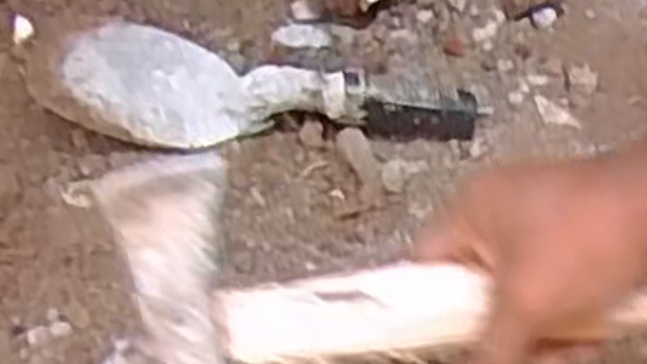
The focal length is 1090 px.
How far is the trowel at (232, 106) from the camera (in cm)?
65.9
